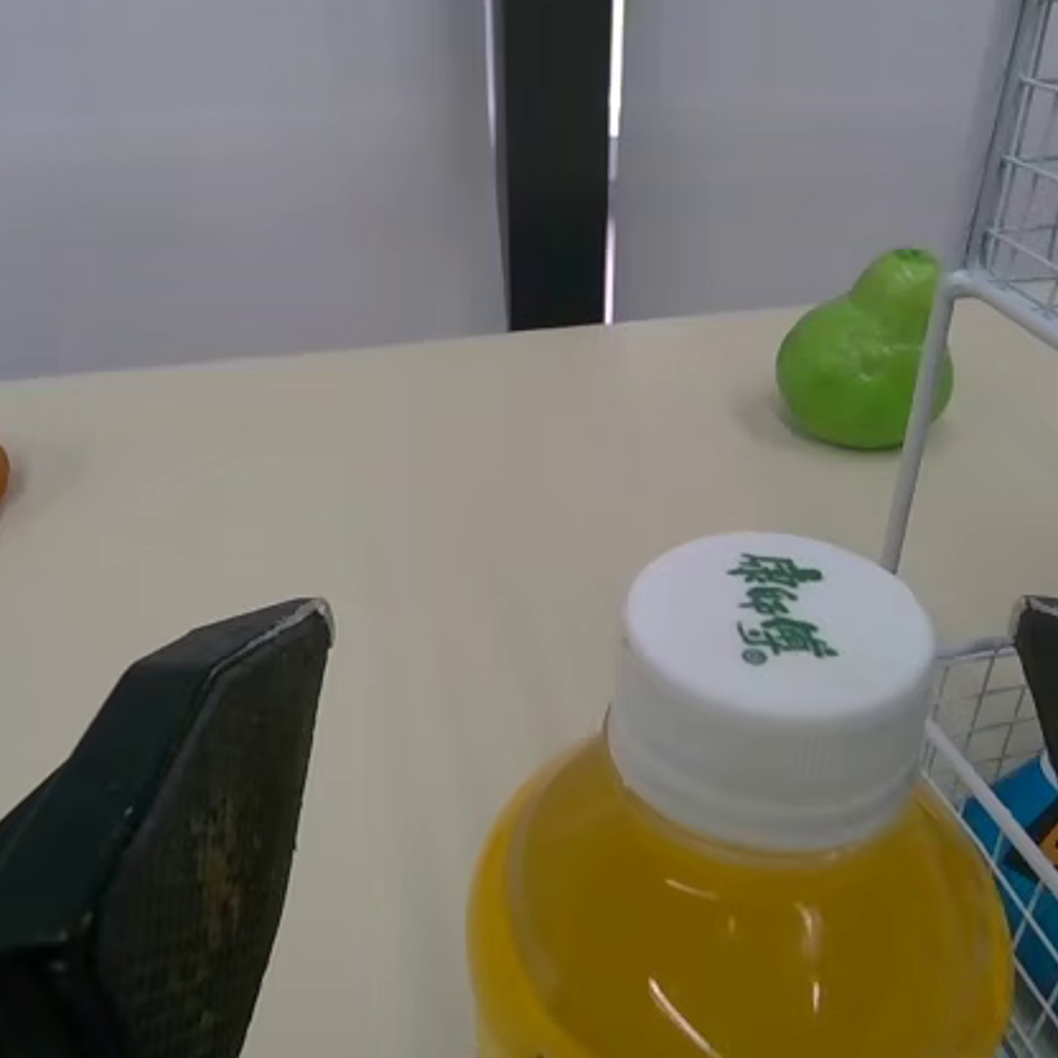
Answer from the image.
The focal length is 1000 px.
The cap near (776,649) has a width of 0.026 m.
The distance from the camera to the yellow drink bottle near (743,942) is 0.093 m.
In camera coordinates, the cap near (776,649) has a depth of 0.086 m.
